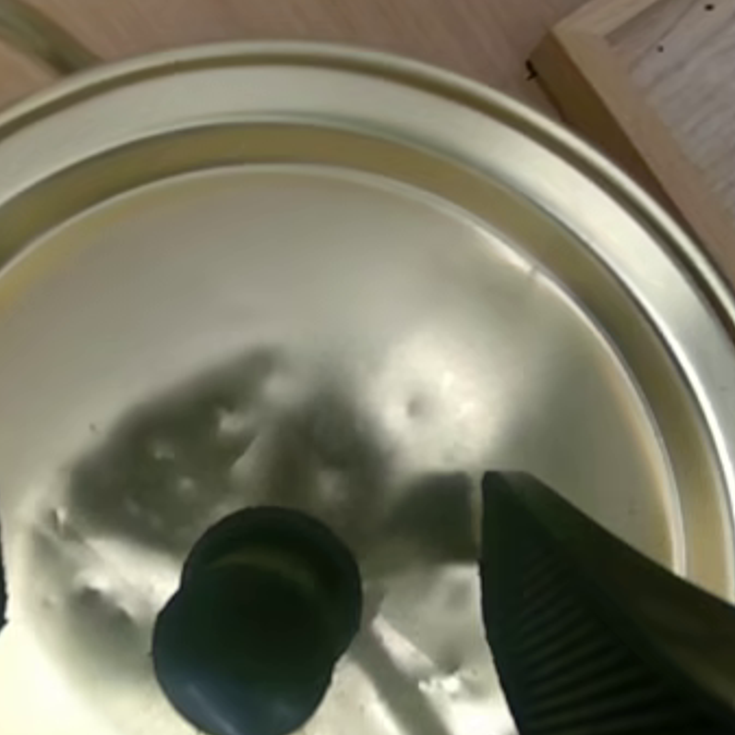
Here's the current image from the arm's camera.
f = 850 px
the black knob aperture needed	2.3 cm
the black knob tip-to-tip length	3.3 cm
the black knob camera distance	10.6 cm
